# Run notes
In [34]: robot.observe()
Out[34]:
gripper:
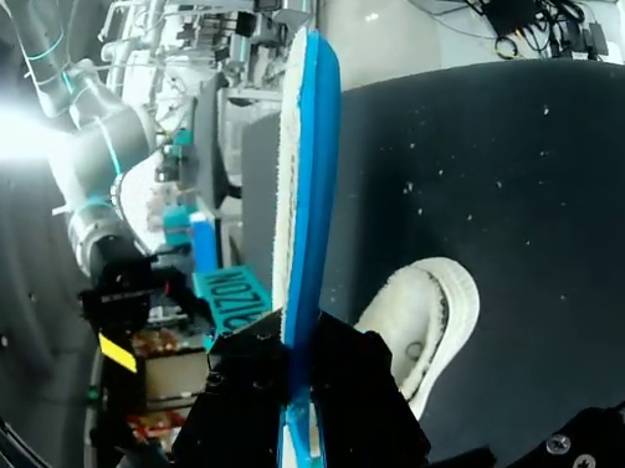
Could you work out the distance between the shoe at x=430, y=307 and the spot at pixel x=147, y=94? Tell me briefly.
Straight line: 224.1 centimetres.
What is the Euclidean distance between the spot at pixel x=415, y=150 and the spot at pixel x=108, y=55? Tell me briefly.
roughly 146.7 centimetres
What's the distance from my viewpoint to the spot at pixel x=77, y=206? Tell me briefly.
Close to 26.7 centimetres.
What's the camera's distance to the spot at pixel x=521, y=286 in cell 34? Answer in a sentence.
The depth is 13.9 centimetres.
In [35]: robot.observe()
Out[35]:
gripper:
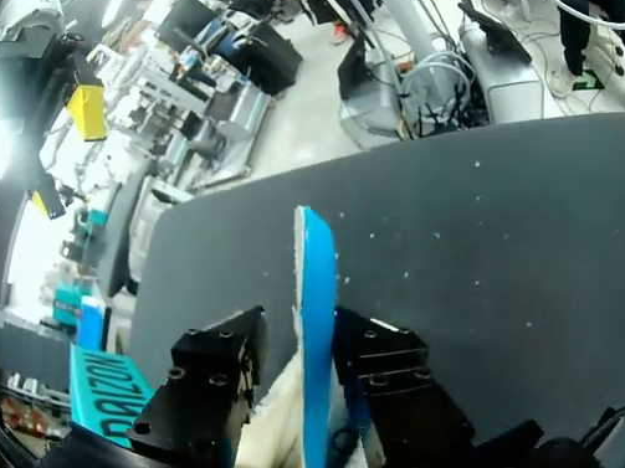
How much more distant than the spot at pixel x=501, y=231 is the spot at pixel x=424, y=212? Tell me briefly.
4.2 centimetres behind.
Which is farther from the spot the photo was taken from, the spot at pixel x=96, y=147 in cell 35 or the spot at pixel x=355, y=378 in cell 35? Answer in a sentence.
It's the spot at pixel x=96, y=147 in cell 35.
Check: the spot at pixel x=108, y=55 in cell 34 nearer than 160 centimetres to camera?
Yes
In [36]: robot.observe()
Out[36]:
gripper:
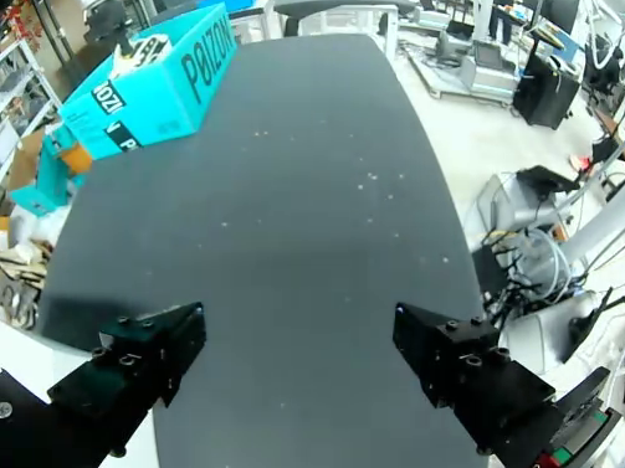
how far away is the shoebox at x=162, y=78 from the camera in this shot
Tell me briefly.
Somewhere near 29.5 centimetres.
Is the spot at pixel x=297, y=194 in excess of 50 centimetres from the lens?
No
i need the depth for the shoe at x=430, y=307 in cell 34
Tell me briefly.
Around 16.1 centimetres.
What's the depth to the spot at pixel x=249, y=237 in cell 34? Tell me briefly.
Somewhere near 67.9 centimetres.
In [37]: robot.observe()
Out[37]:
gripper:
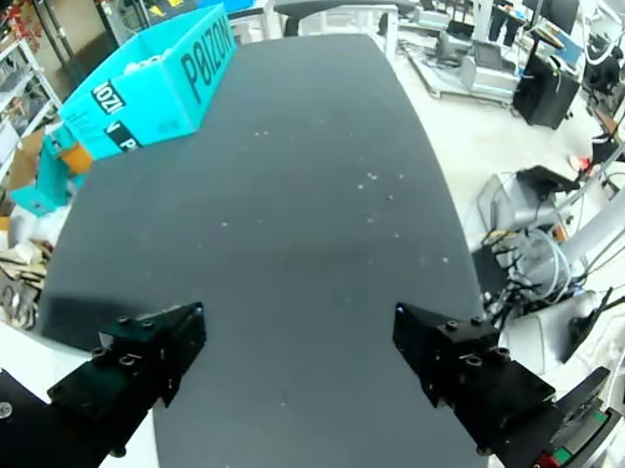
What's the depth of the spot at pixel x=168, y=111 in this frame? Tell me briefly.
Approximately 35.2 centimetres.
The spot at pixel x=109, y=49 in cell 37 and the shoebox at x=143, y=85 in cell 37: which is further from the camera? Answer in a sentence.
The spot at pixel x=109, y=49 in cell 37 is the farther one.
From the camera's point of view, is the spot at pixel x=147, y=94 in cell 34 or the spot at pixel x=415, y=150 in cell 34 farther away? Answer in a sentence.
The spot at pixel x=147, y=94 in cell 34 sits farther back.
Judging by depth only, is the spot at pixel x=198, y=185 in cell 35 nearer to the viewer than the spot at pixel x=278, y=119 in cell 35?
No
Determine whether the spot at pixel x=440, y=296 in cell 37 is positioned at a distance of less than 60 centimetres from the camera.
Yes
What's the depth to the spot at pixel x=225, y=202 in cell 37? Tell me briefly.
Estimated at 32.9 centimetres.
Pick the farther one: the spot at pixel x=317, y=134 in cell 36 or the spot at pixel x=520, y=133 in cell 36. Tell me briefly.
Probably the spot at pixel x=520, y=133 in cell 36.
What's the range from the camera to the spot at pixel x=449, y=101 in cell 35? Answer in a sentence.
That's 81.5 centimetres.
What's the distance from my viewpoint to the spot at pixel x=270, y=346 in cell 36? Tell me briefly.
24.3 centimetres or so.
